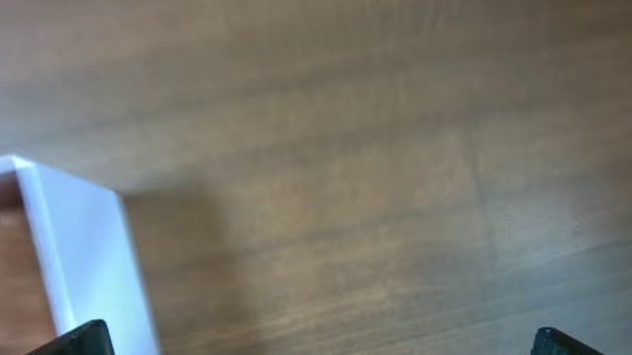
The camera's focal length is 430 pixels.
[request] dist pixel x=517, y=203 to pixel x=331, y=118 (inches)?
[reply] 5.3
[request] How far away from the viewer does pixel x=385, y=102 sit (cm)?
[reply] 29.2
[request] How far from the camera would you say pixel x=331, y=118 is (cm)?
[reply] 29.0
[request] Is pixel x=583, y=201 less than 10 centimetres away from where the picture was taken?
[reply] no
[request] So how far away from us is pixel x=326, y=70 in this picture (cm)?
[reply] 29.7
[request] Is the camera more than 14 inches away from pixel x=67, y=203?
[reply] no
